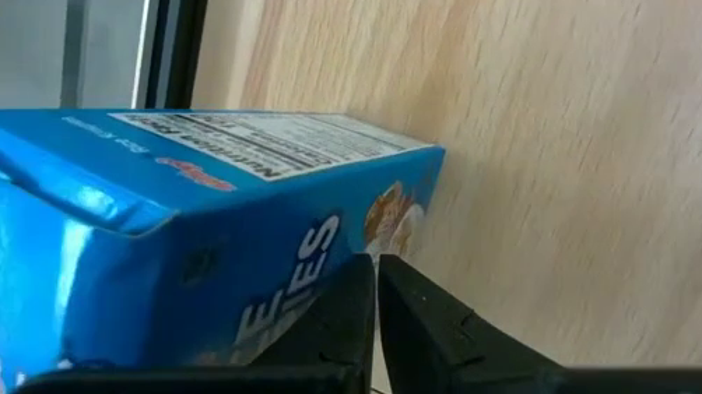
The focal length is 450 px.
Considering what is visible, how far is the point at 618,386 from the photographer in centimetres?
3.6

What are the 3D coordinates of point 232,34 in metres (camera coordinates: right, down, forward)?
(-0.060, -0.082, 0.225)

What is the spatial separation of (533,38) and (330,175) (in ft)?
0.309

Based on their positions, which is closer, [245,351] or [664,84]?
[245,351]

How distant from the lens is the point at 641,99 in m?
0.137

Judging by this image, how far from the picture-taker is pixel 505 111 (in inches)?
5.89

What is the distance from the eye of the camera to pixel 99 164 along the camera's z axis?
0.197 feet

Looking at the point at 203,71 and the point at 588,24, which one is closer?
the point at 588,24

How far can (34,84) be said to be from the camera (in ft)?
4.455

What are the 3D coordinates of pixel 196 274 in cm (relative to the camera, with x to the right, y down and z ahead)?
(-2.1, 1.1, 6.2)

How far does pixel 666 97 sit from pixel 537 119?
0.035 m

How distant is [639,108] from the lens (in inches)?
5.40

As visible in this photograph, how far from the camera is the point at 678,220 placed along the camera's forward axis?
13.9cm

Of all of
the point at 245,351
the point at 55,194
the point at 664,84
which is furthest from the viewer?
the point at 664,84

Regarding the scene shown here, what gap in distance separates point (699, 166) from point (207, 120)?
0.454ft

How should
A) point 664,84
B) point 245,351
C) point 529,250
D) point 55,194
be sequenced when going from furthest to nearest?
point 529,250, point 664,84, point 245,351, point 55,194

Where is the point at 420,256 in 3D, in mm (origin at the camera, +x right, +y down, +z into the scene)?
(25, 22, 169)

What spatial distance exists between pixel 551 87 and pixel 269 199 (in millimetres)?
111

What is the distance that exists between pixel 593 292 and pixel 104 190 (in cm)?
14.9

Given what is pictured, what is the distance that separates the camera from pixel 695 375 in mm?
36

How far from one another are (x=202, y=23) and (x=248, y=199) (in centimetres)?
19.6

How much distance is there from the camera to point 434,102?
0.514ft

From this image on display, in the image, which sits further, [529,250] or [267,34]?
[267,34]
